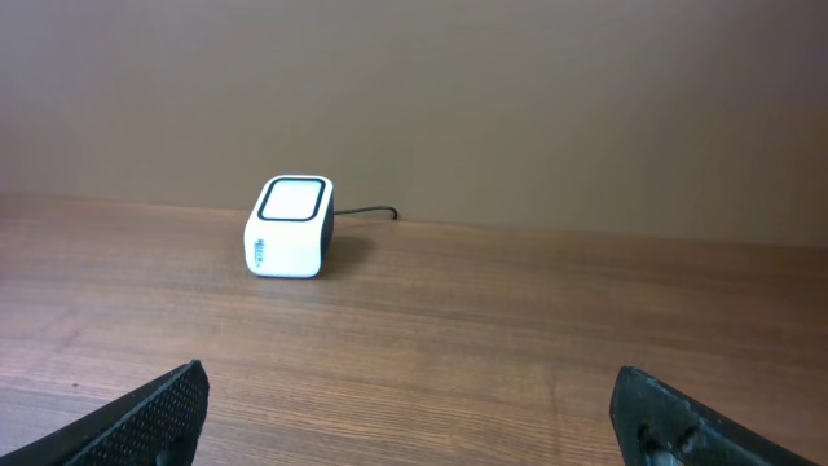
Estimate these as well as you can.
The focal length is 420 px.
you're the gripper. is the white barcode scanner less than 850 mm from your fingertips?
yes
